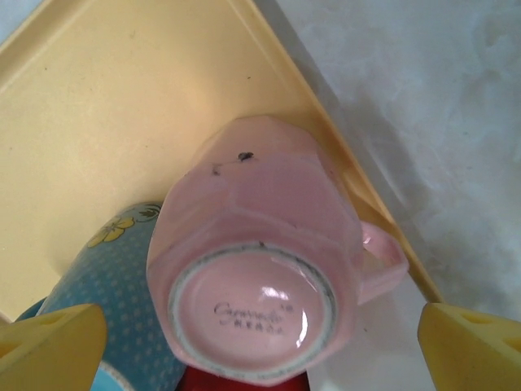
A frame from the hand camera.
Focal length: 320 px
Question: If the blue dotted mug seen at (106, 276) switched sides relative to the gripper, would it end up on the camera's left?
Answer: no

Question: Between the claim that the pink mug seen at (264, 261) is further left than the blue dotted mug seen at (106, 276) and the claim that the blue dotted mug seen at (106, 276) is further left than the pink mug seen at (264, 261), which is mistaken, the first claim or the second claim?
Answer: the first claim

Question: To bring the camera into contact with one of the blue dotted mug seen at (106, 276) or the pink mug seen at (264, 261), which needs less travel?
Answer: the pink mug

